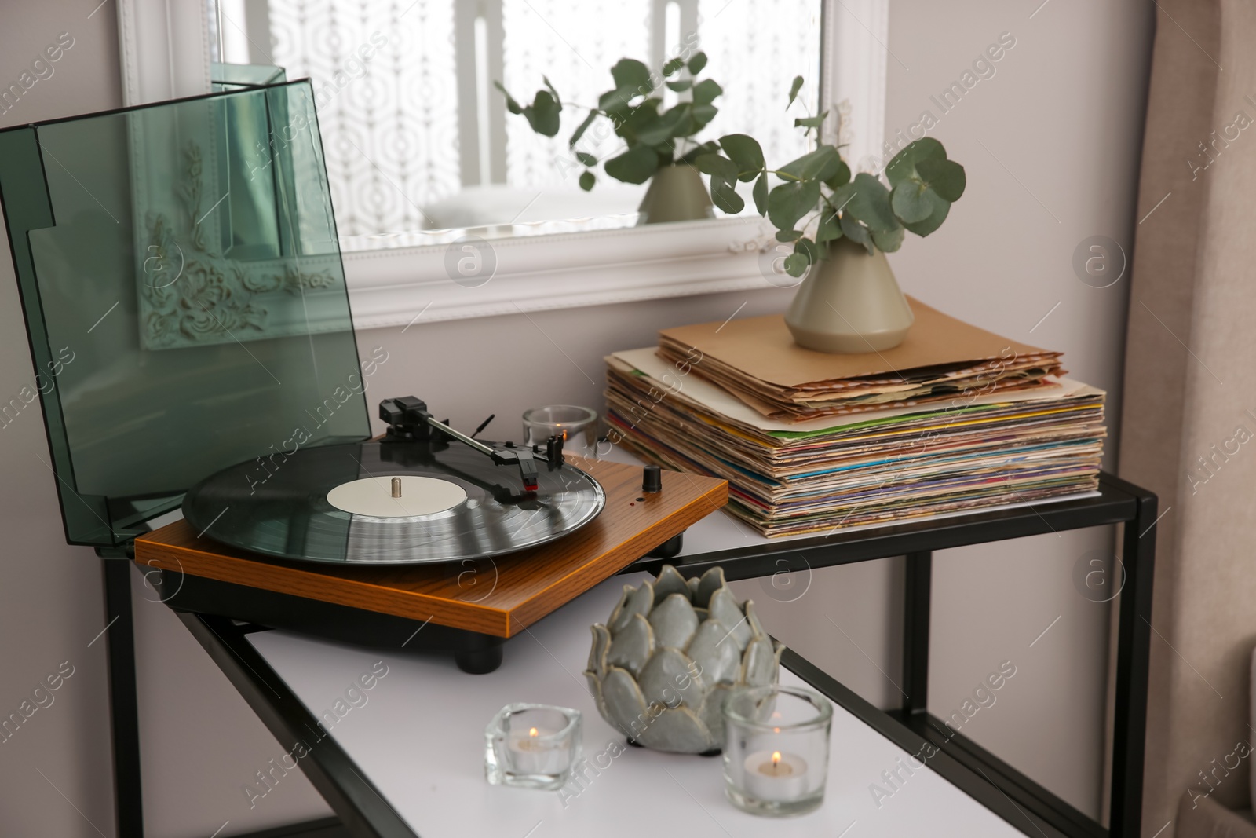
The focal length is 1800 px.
Would a ruler show the ceramic vase at pixel x=849, y=304 as wider than 0.2 m?
Options: No | Yes
=> No
Is the ceramic artichoke candle holder at pixel x=677, y=661 small enough across to fit a 0.05 m opening?
Options: Yes | No
=> No
What is the longest dimension of the turntable platter at pixel x=383, y=521?
Options: 0.3 m | 0.5 m
=> 0.3 m
Say the depth of the glass votive candle holder at pixel x=776, y=749.
Options: 1.1 m | 1.9 m
=> 1.1 m
Would you say the ceramic vase at pixel x=849, y=304 or the turntable at pixel x=416, y=538 is farther from the camera?
Options: the turntable | the ceramic vase
=> the ceramic vase
So how long's the turntable wooden base at pixel x=446, y=583?
Options: 1.8 m | 0.4 m | 0.9 m
=> 0.4 m
